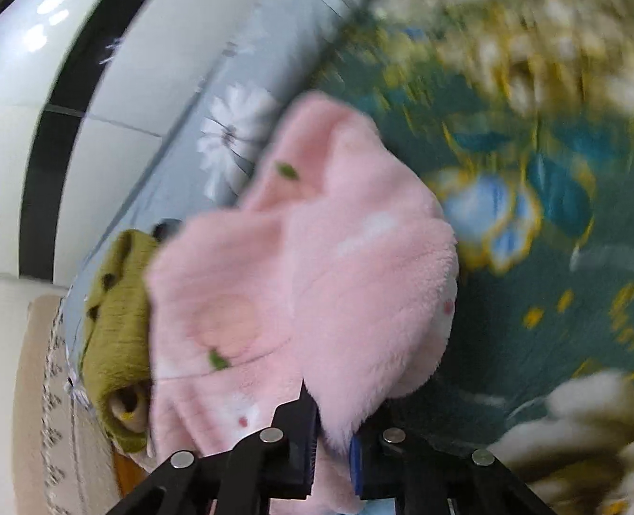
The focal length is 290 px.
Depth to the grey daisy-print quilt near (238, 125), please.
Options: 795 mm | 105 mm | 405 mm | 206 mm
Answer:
405 mm
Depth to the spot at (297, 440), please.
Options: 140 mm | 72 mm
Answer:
72 mm
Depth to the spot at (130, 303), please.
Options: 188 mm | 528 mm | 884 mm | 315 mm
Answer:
315 mm
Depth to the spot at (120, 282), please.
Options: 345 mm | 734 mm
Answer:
345 mm
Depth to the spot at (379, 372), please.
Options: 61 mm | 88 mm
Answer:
88 mm
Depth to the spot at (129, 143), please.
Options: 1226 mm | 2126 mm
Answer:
1226 mm
